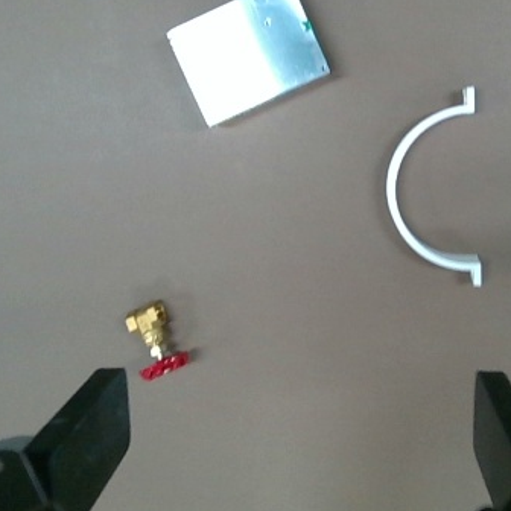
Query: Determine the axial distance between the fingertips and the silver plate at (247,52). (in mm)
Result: approx. 416 millimetres
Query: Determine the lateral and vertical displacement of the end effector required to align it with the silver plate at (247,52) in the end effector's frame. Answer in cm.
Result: left 7.7 centimetres / up 15.0 centimetres
